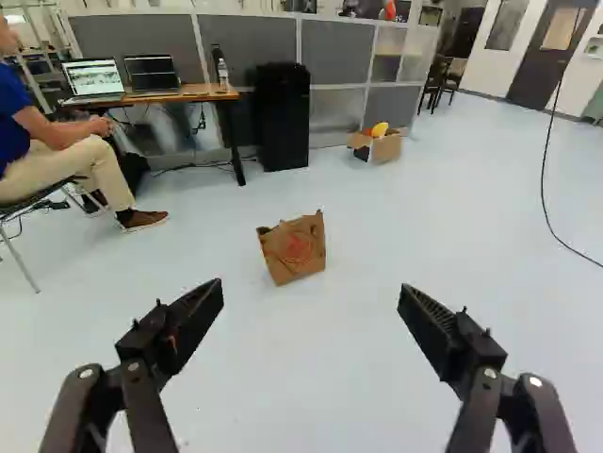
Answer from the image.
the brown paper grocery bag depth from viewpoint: 109.7 cm.
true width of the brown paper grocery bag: 31.1 cm.
